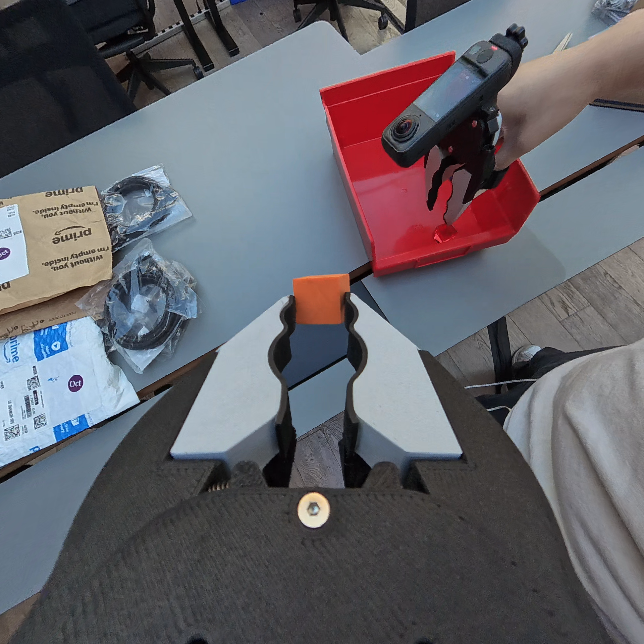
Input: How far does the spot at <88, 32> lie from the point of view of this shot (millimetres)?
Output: 1401mm
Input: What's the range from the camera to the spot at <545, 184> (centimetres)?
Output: 55.8cm
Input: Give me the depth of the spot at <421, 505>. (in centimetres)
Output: 5.1cm
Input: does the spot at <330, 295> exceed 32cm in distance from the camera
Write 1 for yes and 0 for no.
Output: 0
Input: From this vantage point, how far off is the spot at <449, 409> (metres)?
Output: 0.074m
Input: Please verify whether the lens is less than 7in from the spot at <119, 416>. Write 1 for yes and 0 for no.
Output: 0
